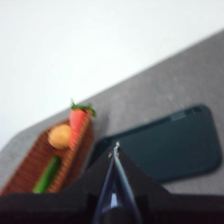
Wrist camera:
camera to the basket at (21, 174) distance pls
524 mm.

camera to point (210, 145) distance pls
325 mm.

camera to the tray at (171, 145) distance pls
376 mm.

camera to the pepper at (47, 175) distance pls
473 mm.

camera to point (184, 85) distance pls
527 mm.

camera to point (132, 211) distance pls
79 mm.

